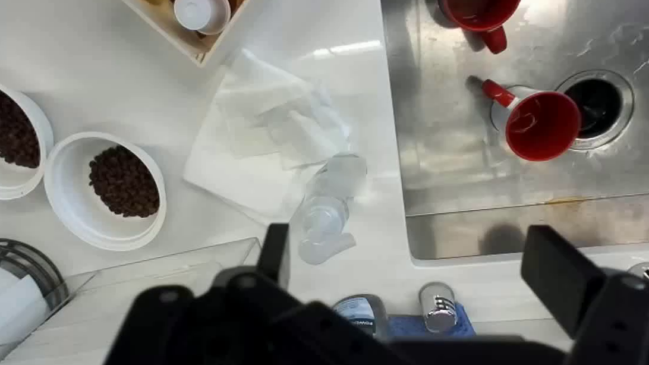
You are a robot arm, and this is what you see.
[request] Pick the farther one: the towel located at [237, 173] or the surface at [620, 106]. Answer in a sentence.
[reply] Of the towel located at [237, 173] and the surface at [620, 106], the one with the larger depth is the surface at [620, 106].
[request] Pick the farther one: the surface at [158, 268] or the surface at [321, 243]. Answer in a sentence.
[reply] Of the surface at [158, 268] and the surface at [321, 243], the one with the larger depth is the surface at [158, 268].
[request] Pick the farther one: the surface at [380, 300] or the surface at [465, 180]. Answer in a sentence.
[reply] Of the surface at [380, 300] and the surface at [465, 180], the one with the larger depth is the surface at [465, 180].
